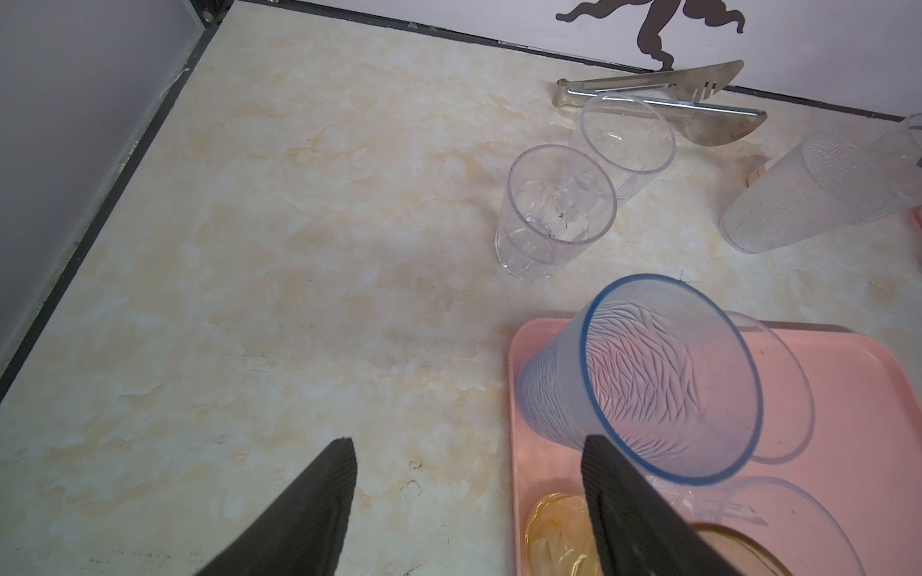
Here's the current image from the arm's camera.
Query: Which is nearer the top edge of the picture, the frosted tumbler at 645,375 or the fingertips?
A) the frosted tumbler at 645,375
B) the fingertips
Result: A
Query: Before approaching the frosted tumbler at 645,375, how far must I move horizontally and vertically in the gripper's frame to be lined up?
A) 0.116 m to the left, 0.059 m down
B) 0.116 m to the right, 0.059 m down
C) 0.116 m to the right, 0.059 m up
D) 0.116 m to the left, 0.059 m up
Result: B
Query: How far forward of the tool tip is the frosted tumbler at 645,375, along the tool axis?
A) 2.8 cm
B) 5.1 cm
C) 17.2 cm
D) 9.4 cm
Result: D
